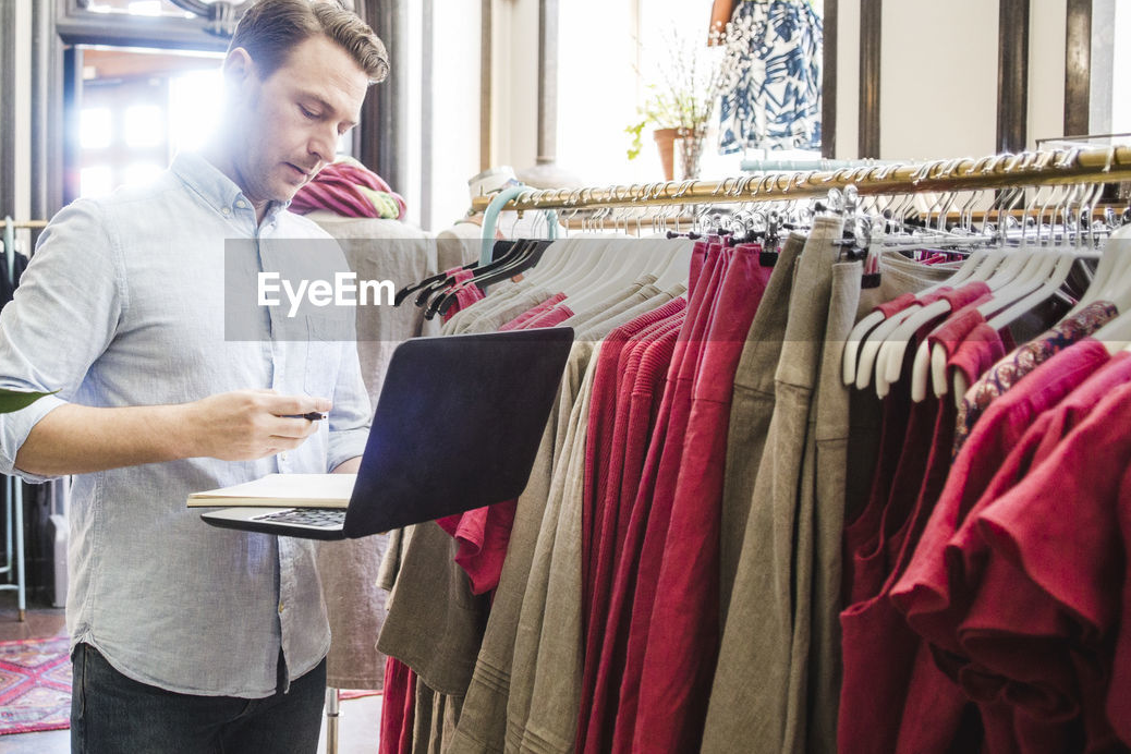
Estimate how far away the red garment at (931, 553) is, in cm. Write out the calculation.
Opposite edges: (1064, 349), (900, 753)
Physical size ≈ 32.9 cm
Size in pixels = √((1064 − 900)² + (753 − 349)²) = 436 px
Focal length ≈ 1140 px
Distance from the camera = focal length × physical size / size in pixels = 1140 × 32.9 / 436 = 86.0 cm
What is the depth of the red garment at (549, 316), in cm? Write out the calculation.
Opposite edges: (523, 328), (567, 305)
Physical size ≈ 7.2 cm
Size in pixels = √((567 − 523)² + (328 − 305)²) = 50 px
Distance from the camera = focal length × physical size / size in pixels = 1140 × 7.2 / 50 = 164.2 cm
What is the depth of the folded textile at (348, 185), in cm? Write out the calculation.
Opposite edges: (291, 200), (406, 207)
Physical size ≈ 28.0 cm
Size in pixels = √((406 − 291)² + (207 − 200)²) = 115 px
Distance from the camera = focal length × physical size / size in pixels = 1140 × 28.0 / 115 = 277.6 cm
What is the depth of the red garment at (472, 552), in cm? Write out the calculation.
Opposite edges: (477, 508), (476, 594)
Physical size ≈ 11.5 cm
Size in pixels = √((477 − 476)² + (594 − 508)²) = 86 px
Distance from the camera = focal length × physical size / size in pixels = 1140 × 11.5 / 86 = 152.4 cm
